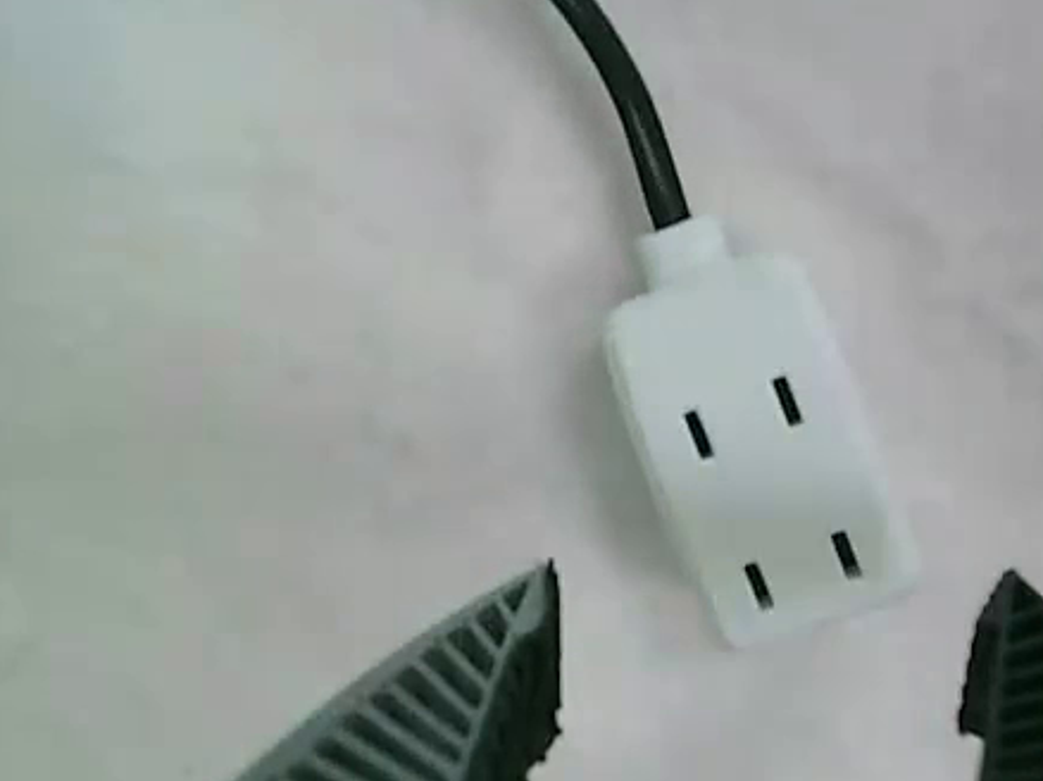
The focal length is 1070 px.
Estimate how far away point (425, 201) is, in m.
0.153
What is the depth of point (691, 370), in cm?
13.7
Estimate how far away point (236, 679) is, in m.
0.172
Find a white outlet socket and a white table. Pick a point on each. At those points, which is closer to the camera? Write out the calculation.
White outlet socket: at (760, 439), depth ≈ 13.7 cm
White table: at (146, 310), depth ≈ 16.0 cm
Depths: 13.7 < 16.0
Answer: white outlet socket
